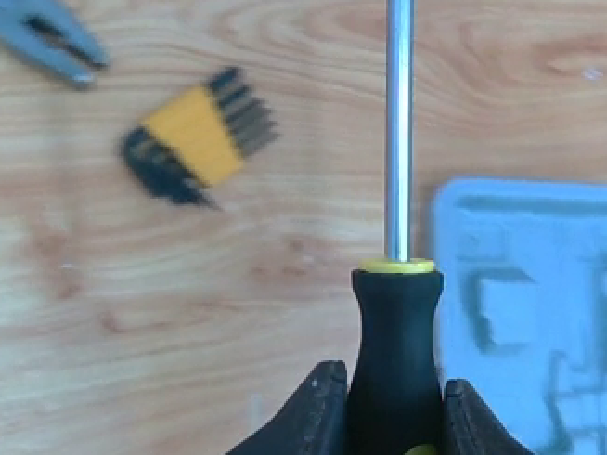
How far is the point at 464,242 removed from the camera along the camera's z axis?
1.043 feet

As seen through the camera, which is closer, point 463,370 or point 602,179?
point 463,370

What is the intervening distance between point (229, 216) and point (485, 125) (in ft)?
0.421

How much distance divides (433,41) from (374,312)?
0.234 meters

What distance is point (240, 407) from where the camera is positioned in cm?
28.6

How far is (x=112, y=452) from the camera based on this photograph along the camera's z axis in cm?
27.2

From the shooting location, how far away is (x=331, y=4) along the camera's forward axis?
0.328 meters

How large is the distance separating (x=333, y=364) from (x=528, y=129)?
23.6cm

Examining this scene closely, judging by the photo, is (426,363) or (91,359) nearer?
(426,363)

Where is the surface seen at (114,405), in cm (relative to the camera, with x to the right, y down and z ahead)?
(-7.0, 6.7, 27.5)

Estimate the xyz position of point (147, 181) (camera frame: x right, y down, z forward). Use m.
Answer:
(-0.058, -0.017, 0.289)

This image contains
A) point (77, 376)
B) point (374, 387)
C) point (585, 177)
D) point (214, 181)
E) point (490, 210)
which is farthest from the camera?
point (585, 177)

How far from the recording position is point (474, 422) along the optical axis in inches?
4.22

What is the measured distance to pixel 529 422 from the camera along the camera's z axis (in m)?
0.308

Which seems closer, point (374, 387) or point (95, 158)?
point (374, 387)

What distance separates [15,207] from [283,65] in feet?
0.392

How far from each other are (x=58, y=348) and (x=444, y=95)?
19.6 cm

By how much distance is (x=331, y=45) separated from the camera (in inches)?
12.77

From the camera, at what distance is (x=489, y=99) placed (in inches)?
13.40

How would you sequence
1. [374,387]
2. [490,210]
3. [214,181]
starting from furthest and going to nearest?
1. [490,210]
2. [214,181]
3. [374,387]

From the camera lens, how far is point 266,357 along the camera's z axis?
29.3 cm

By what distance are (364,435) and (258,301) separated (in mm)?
169

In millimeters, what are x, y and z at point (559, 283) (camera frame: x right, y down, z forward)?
(119, 26, 326)
